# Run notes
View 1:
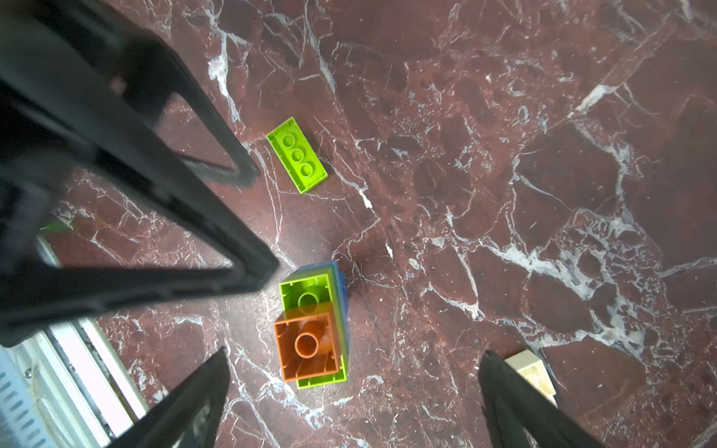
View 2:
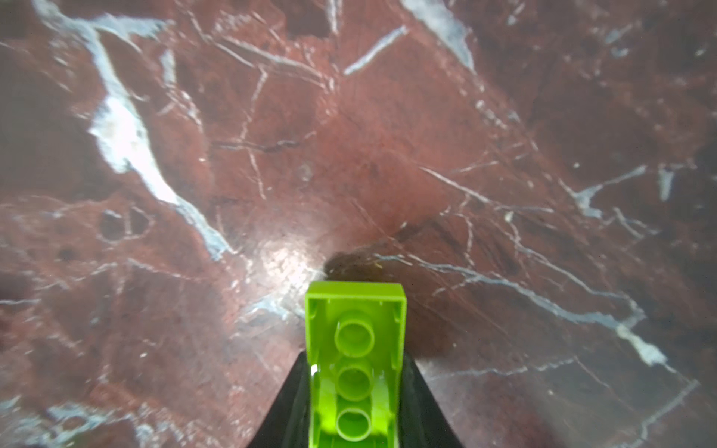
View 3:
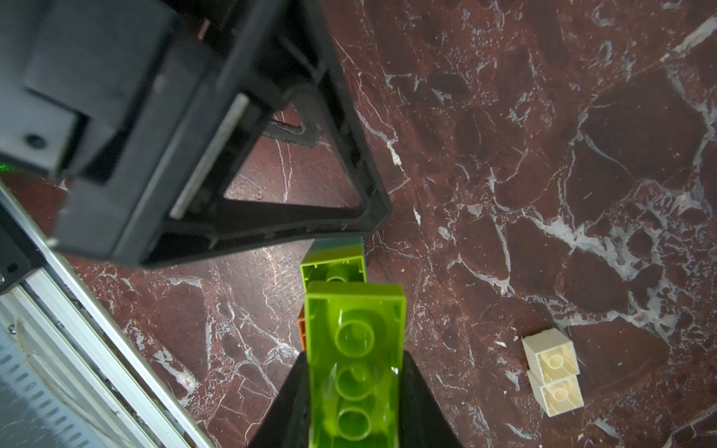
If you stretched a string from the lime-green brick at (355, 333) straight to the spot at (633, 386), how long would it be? 34.0 cm.
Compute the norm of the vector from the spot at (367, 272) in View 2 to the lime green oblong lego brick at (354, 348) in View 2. 2.4 cm.
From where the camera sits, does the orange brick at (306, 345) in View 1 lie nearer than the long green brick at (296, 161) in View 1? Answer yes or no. Yes.
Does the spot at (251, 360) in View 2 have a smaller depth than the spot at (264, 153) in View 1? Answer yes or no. Yes.
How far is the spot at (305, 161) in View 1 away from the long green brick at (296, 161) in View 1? 0.9 cm.
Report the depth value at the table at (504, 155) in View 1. 25.2 cm.
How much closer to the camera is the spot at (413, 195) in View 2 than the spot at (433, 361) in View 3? 16.0 cm.
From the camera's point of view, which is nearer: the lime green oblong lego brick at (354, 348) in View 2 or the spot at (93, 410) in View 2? The lime green oblong lego brick at (354, 348) in View 2.
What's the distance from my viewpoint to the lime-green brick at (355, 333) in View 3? 8.3 cm.
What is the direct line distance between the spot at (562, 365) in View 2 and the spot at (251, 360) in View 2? 12.1 cm.
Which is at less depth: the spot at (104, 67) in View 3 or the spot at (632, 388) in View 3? The spot at (104, 67) in View 3.
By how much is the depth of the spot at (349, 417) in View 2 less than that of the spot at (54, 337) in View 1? 17.8 cm.
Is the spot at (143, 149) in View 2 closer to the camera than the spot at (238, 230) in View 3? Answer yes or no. No.
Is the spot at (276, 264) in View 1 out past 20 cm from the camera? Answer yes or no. No.
